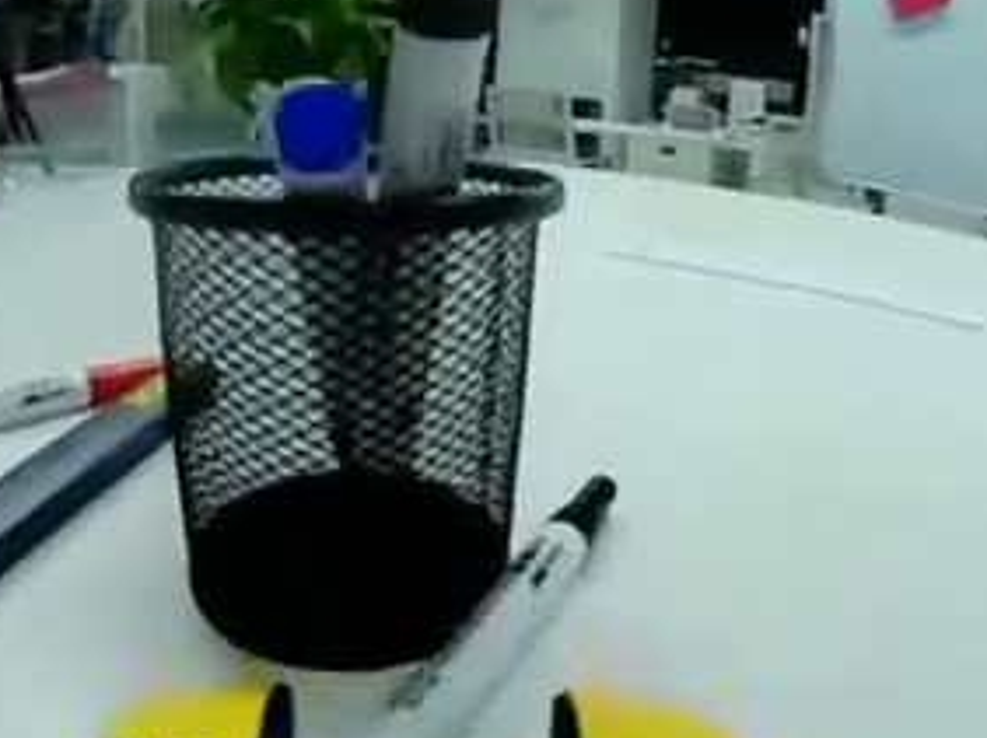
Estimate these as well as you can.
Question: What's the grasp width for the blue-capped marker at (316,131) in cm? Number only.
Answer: 1.4

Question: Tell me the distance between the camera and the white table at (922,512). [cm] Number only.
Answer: 19.7

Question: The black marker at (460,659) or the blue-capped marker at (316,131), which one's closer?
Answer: blue-capped marker

